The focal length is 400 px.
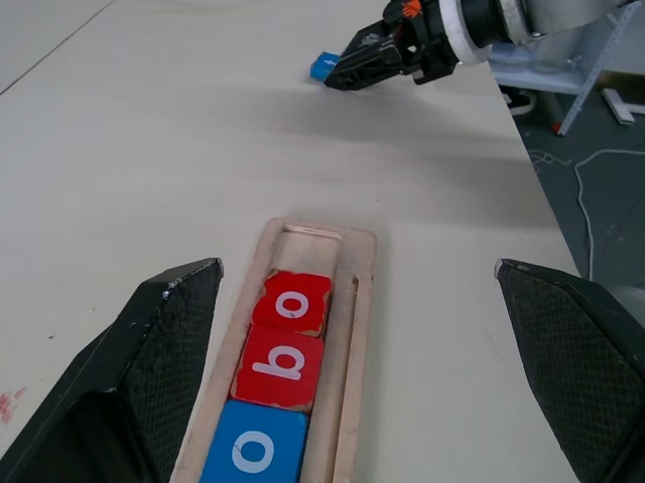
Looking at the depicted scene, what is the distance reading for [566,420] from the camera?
74mm

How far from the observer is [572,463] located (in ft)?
0.236

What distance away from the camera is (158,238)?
201mm

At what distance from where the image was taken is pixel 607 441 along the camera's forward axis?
6.4 centimetres

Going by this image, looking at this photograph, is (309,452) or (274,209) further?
(274,209)

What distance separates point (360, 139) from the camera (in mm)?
274

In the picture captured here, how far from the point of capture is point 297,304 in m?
0.173

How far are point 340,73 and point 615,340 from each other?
278mm

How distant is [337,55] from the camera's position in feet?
1.044

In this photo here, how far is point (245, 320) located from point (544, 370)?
0.395 feet

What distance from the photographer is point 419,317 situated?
0.610ft

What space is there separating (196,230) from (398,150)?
0.144 m

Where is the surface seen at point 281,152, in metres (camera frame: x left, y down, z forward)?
(0.027, -0.058, 0.257)

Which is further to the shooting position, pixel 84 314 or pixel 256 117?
pixel 256 117

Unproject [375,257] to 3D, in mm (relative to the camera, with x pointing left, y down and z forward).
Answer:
(-26, 7, 202)

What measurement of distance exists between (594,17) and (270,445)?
260mm

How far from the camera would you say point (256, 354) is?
15.5 centimetres

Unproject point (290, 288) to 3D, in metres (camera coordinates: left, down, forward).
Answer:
(0.015, 0.020, 0.178)

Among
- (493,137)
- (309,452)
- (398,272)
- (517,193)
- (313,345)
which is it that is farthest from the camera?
(493,137)

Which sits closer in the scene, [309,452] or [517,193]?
[309,452]

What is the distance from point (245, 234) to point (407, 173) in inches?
4.42

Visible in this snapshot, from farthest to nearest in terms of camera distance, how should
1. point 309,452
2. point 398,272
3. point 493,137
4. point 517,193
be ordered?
point 493,137
point 517,193
point 398,272
point 309,452

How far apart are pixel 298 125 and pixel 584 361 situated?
0.793 ft
